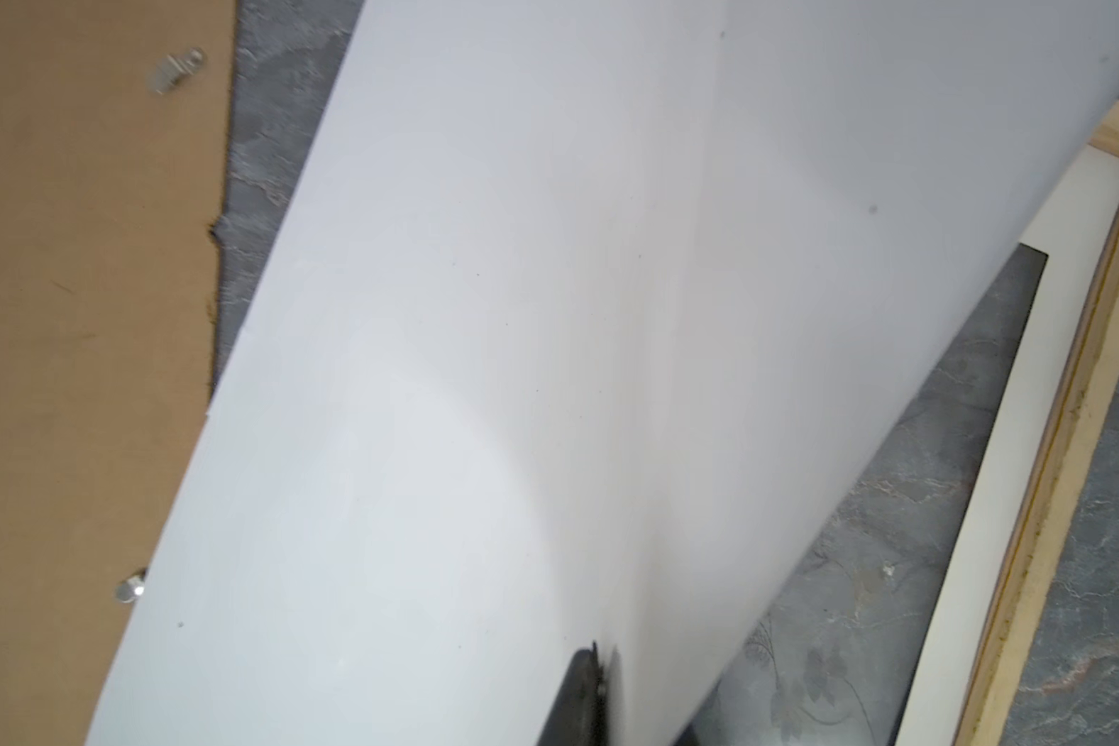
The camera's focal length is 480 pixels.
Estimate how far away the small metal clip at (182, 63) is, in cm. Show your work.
Actual size ≈ 2.4 cm
Edges: (150, 85), (201, 51)
Apparent size = √((201 − 150)² + (85 − 51)²) = 61 px
Depth = focal length × actual size / apparent size = 480 × 2.4 / 61 = 18.9 cm
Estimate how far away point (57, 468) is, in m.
0.193
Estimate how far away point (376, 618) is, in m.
0.169
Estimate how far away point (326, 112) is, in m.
0.194
